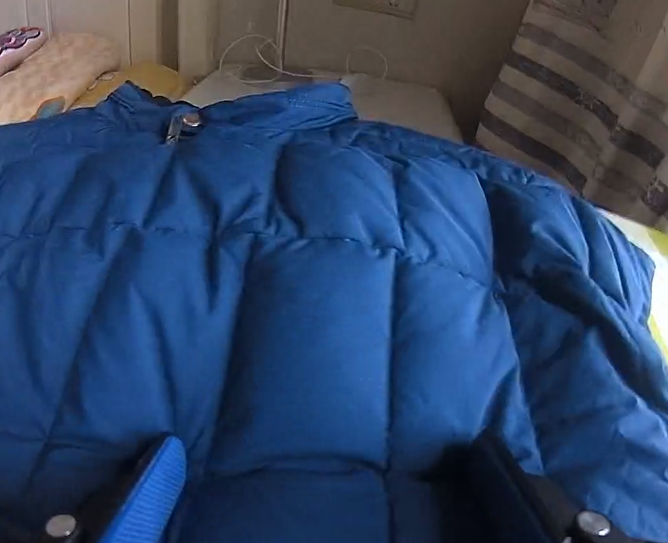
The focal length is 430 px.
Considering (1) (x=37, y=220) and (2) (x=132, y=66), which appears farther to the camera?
(2) (x=132, y=66)

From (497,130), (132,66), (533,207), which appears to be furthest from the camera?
(132,66)

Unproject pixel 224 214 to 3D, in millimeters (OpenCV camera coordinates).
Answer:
(-40, -22, 155)

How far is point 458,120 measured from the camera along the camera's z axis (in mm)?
943

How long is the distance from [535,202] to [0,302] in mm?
221

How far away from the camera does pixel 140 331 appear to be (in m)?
0.12

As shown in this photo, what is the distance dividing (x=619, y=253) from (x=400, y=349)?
132 mm

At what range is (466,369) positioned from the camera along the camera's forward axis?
0.12 metres

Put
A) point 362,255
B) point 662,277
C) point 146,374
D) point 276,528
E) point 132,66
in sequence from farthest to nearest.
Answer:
point 132,66 → point 662,277 → point 362,255 → point 146,374 → point 276,528

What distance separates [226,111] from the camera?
0.790 ft

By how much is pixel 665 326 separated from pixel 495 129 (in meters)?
0.54

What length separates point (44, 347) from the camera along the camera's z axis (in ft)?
0.36

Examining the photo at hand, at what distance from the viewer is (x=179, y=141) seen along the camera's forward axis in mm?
216

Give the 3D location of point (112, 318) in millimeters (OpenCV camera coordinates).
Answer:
(-68, 13, 119)

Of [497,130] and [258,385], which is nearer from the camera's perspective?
[258,385]

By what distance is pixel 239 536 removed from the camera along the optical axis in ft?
0.28

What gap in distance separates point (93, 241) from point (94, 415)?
7.0cm

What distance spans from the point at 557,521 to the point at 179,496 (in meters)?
0.09

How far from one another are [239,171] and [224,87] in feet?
2.29

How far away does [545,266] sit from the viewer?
15.9cm

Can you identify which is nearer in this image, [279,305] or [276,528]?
[276,528]

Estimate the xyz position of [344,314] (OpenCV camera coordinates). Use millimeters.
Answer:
(3, 13, 128)

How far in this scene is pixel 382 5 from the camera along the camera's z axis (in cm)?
80.7
